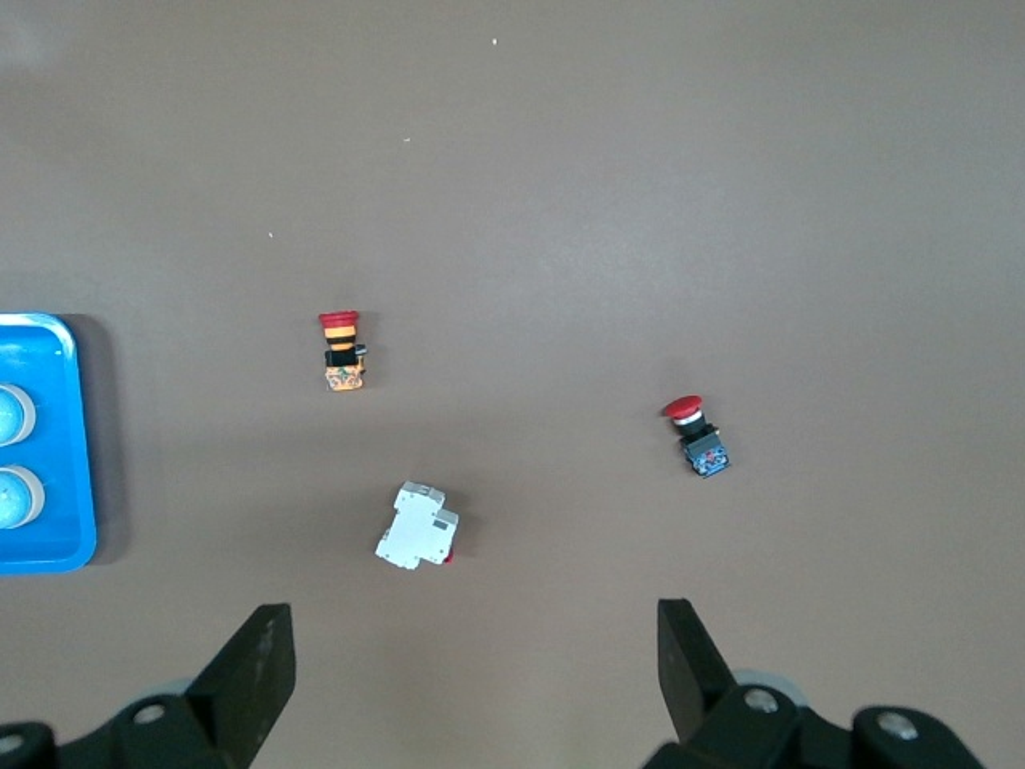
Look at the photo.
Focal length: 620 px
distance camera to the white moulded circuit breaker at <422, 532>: 61.9cm
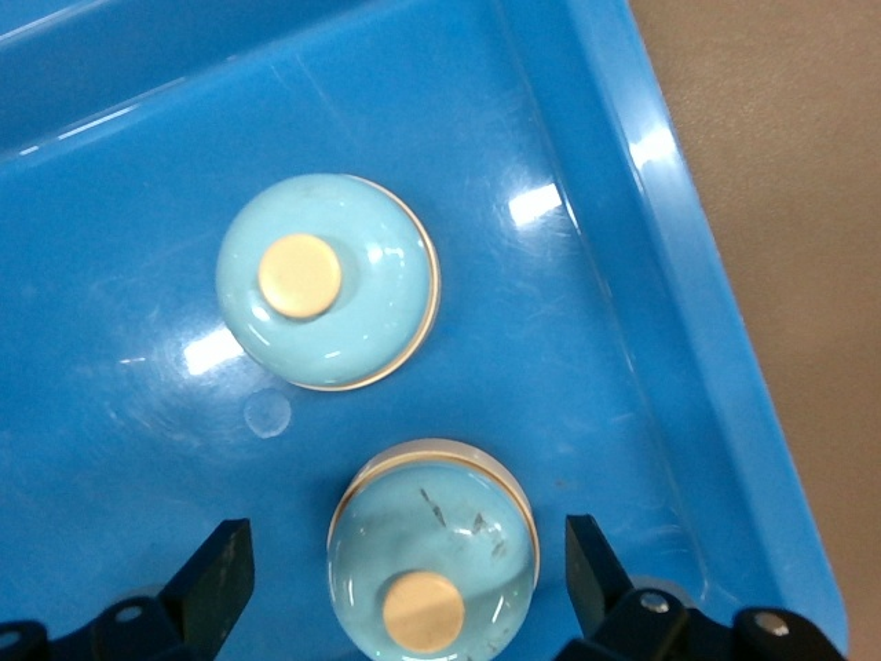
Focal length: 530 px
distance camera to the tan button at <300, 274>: 12.7cm
